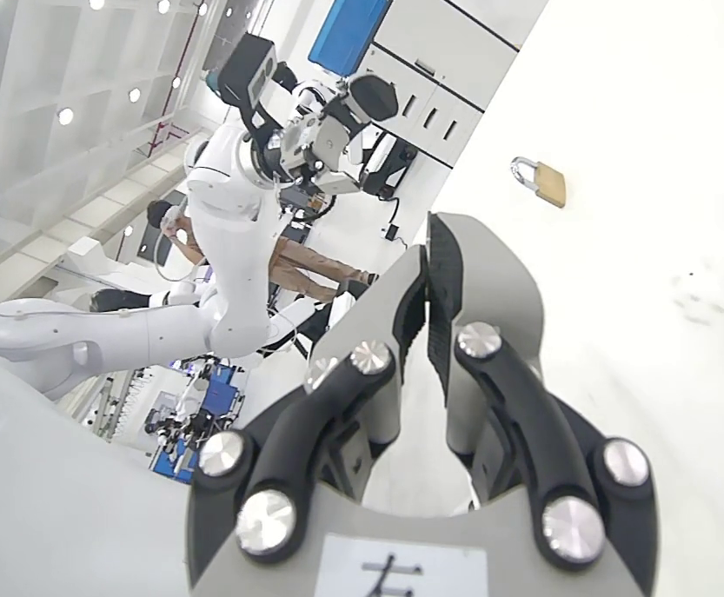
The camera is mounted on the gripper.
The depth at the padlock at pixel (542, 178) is 0.4 m.
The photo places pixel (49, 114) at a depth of 4.4 m.
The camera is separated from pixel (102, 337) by 0.6 m.
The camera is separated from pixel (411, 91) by 2.3 m.
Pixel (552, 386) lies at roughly 0.3 m from the camera.
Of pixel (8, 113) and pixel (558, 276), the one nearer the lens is pixel (558, 276).
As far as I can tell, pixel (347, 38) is 2.3 m from the camera.
